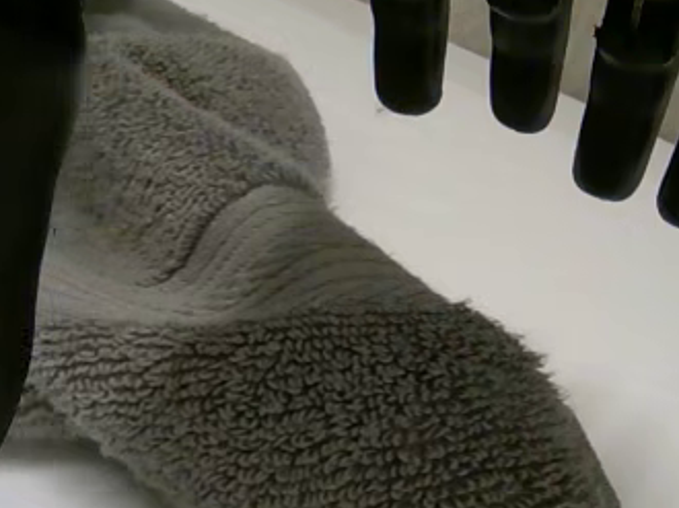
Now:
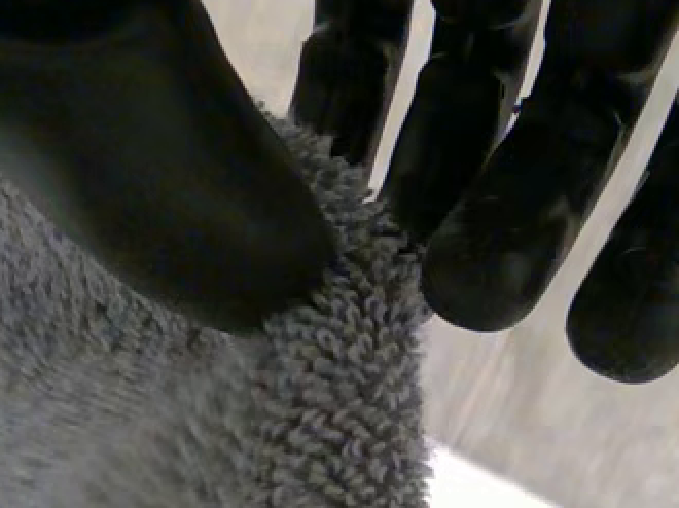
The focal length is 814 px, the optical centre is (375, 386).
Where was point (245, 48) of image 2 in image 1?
out of view
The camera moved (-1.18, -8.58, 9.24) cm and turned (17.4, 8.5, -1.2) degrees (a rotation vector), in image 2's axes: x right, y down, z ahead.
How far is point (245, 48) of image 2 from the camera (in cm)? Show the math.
In image 1: out of view, so can't triangulate
Estimated depth ≈ 74.6 cm
